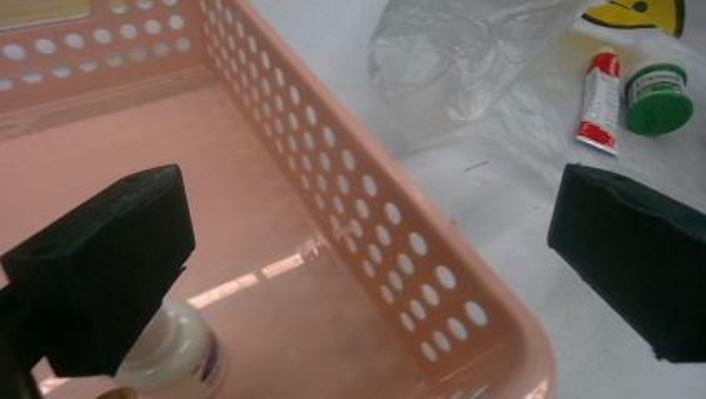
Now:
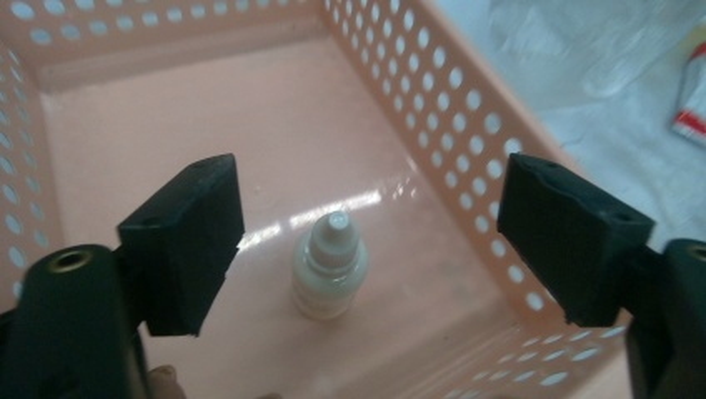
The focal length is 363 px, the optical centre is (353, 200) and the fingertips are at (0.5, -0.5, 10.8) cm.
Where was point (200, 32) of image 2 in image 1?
[89, 88]
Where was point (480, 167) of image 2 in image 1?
[371, 232]
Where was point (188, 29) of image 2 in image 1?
[76, 85]
